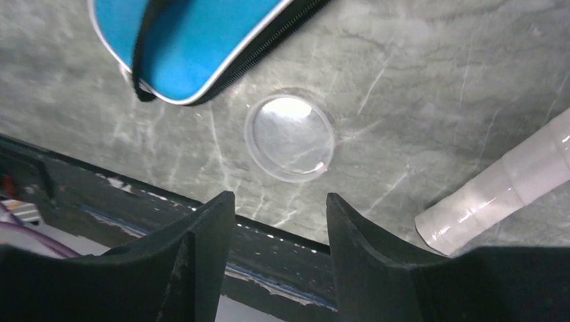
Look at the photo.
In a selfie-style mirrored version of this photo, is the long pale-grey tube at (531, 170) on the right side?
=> no
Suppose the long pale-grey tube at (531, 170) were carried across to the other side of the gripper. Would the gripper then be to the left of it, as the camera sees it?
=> no
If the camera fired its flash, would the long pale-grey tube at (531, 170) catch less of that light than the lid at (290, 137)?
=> no
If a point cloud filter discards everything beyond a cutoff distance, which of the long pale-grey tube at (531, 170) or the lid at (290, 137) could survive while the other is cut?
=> the long pale-grey tube
